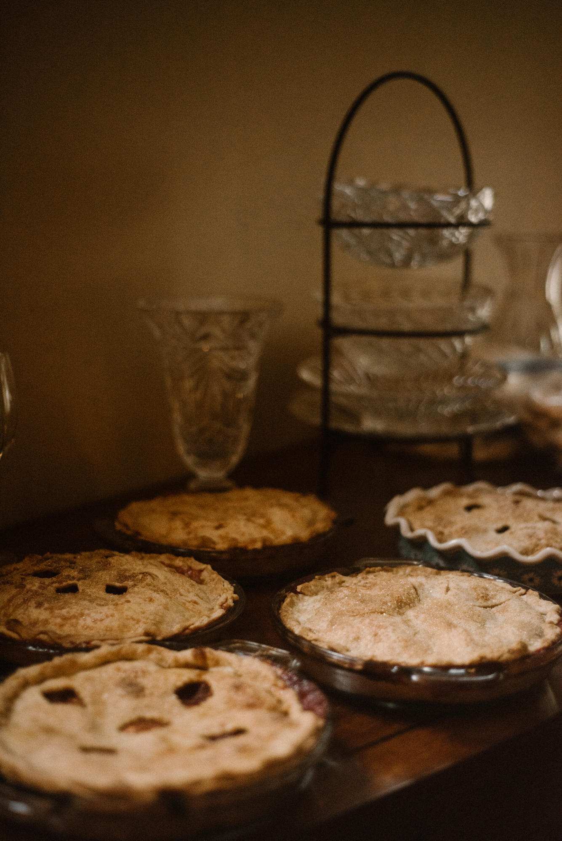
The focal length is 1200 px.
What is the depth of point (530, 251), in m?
1.737
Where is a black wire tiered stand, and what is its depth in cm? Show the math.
Position in the image: (342, 329)
Opposite edges: (325, 494), (406, 70)
Size in the image = √((406 - 325)² + (494 - 70)²) = 432 px
Actual size ≈ 50.7 cm
Depth = focal length · actual size / size in the image = 1200 · 50.7 / 432 = 140.8 cm
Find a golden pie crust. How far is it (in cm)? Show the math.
Position in the image: (228, 518)
Opposite edges: (115, 521), (336, 514)
Size in the image = √((336 - 115)² + (521 - 514)²) = 221 px
Actual size ≈ 22.8 cm
Depth = focal length · actual size / size in the image = 1200 · 22.8 / 221 = 123.8 cm
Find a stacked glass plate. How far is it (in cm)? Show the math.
Position in the image: (407, 364)
Opposite edges: (299, 364), (500, 369)
Size in the image = √((500 - 299)² + (369 - 364)²) = 201 px
Actual size ≈ 24.2 cm
Depth = focal length · actual size / size in the image = 1200 · 24.2 / 201 = 144.5 cm
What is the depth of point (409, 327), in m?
1.393
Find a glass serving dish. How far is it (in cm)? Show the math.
Position in the image: (230, 556)
Opposite edges: (95, 530), (319, 559)
Size in the image = √((319 - 95)² + (559 - 530)²) = 226 px
Actual size ≈ 22.4 cm
Depth = focal length · actual size / size in the image = 1200 · 22.4 / 226 = 118.9 cm
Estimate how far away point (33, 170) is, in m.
1.309
